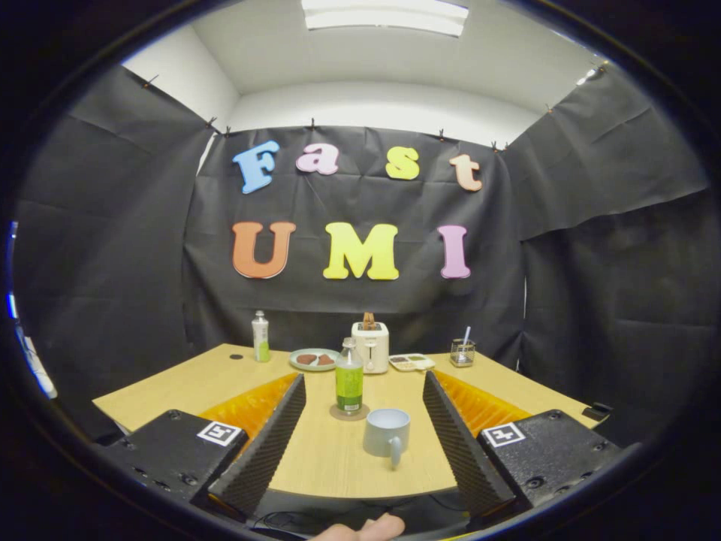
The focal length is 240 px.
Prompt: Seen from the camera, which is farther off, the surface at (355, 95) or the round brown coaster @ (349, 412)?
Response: the surface at (355, 95)

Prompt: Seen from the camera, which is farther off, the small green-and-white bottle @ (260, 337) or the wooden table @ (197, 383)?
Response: the small green-and-white bottle

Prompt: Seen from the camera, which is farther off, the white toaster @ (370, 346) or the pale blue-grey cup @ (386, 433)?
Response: the white toaster

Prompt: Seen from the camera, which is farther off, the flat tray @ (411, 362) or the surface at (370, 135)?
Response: the surface at (370, 135)

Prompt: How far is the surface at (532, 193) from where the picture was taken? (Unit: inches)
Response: about 39.4in

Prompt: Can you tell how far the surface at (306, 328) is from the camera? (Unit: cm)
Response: about 104.6cm

